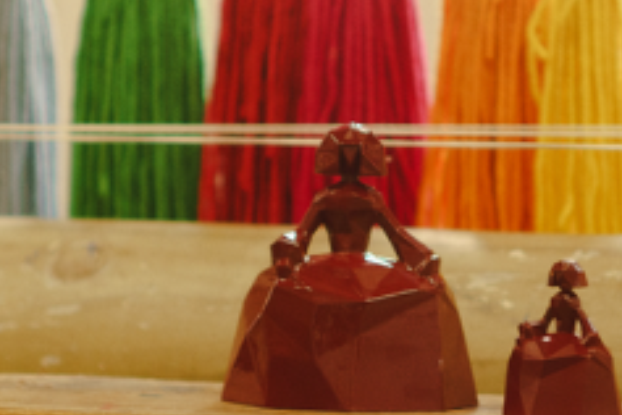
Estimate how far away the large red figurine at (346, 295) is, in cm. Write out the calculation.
Edges: (349, 125), (349, 412)
Physical span: about 14.9 cm
Span in the image = 412 - 125 = 287 px
Focal length: about 1460 px
Depth = focal length * physical span / span in the image = 1460 * 14.9 / 287 = 75.8 cm
